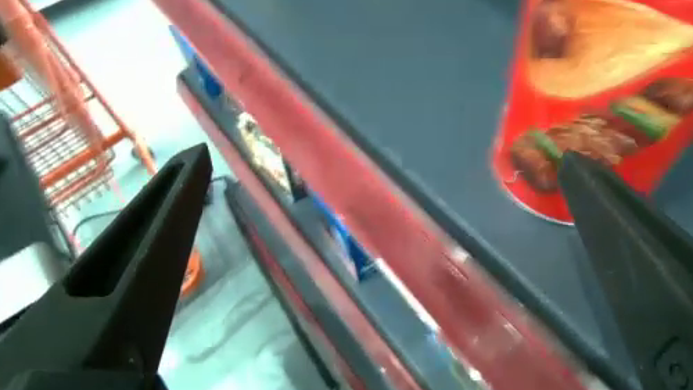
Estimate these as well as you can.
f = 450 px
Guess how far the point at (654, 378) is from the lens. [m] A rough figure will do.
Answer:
0.08m
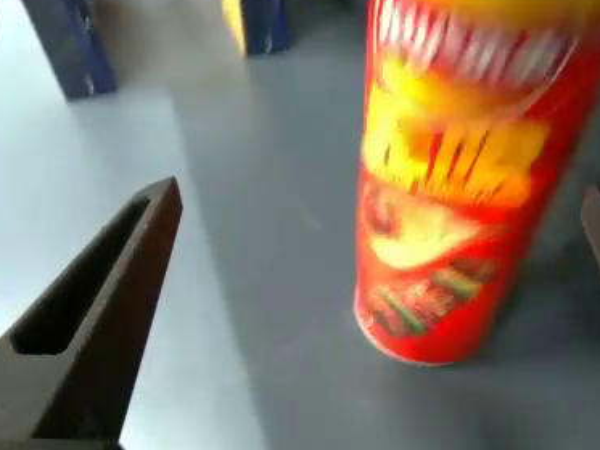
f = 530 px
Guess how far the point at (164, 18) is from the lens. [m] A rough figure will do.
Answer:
0.45m
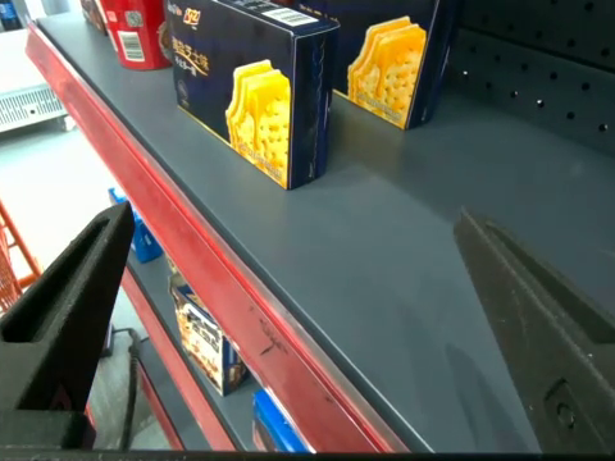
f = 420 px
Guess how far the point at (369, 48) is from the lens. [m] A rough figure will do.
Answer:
0.36m
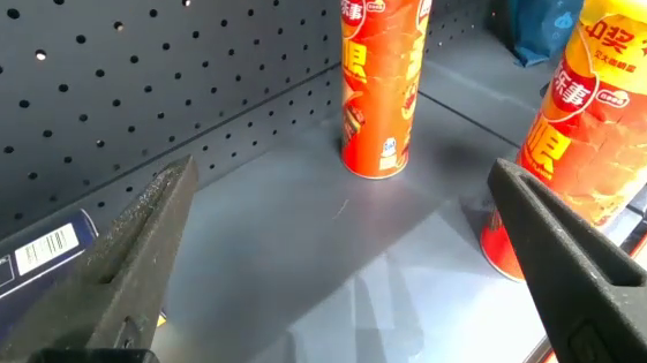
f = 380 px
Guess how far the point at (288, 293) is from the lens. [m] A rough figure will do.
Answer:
0.29m
